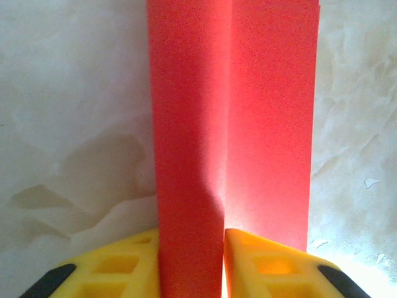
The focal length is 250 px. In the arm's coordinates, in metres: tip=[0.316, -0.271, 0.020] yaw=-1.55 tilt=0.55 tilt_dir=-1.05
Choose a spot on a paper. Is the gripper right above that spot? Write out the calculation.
Paper: at (248, 124)
Where the gripper would land: (196, 240)
Gap right in the image ≈ 0.023 m
Gap up in the image ≈ 0.044 m
Image right, in the arm's axes = (cos(yaw), sin(yaw)) = (cos(-1.55), sin(-1.55)) = (0.021, -1.000)
Image up, in the arm's axes = (-sin(yaw), cos(yaw)) = (1.000, 0.021)
Move = gap right × image right + gap up × image up = 0.023 × (0.021, -1.000) + 0.044 × (1.000, 0.021) = (0.044, -0.022) m
New position = tip + move = (0.316, -0.271) + (0.044, -0.022) = (0.360, -0.293) m
Length of the move = √(0.044² + (-0.022)²) = 0.049 m
Lined up (within 0.02 m)? 0.049 ≥ 0.02, so no
